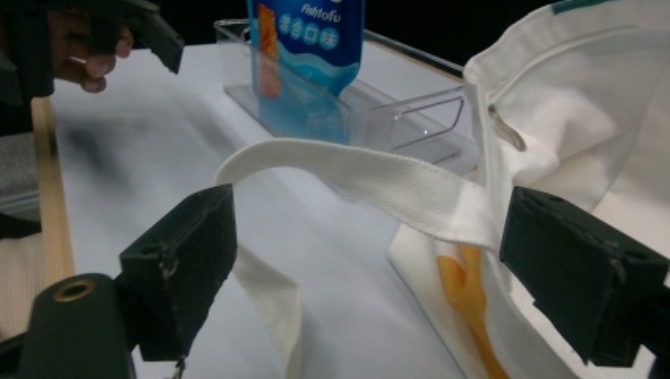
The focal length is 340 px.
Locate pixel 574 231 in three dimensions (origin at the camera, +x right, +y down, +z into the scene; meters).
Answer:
(0.050, 0.009, 0.071)

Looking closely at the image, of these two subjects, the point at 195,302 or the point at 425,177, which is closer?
the point at 195,302

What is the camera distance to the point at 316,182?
11.44 inches

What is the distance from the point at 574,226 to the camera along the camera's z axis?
0.237ft

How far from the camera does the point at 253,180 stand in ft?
0.936

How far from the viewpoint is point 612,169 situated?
0.257 meters

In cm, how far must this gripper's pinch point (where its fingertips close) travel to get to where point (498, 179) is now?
6.0

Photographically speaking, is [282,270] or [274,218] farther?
[274,218]

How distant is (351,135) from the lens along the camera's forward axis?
0.775 feet

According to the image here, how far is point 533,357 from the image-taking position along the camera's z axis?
0.280 ft

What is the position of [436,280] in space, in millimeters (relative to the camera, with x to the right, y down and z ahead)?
(58, 51, 193)

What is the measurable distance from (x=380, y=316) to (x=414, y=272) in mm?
33

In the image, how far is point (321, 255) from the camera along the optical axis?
228 mm

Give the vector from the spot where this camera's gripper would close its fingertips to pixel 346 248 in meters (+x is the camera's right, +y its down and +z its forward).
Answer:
(0.000, 0.034, 0.122)

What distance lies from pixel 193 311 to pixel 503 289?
77mm

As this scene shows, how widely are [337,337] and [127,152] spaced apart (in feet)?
0.814

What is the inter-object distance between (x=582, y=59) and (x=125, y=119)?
39.5cm

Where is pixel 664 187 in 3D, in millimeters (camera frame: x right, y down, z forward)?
(233, -1, 241)

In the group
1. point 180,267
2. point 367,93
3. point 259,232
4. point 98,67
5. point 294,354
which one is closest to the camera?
point 180,267

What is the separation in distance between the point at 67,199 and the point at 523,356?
0.974ft

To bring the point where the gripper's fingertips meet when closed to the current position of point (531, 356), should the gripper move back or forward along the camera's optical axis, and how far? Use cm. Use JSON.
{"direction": "back", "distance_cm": 2.7}

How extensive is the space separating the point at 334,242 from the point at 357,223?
0.027 meters

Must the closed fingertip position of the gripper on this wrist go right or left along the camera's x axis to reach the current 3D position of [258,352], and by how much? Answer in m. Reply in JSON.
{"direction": "left", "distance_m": 0.047}

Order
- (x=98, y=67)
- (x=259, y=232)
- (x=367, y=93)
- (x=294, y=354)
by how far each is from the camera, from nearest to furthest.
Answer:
(x=294, y=354)
(x=259, y=232)
(x=98, y=67)
(x=367, y=93)

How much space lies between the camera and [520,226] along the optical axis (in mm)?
87

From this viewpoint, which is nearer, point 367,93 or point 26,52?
point 26,52

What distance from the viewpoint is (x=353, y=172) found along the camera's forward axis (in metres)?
0.122
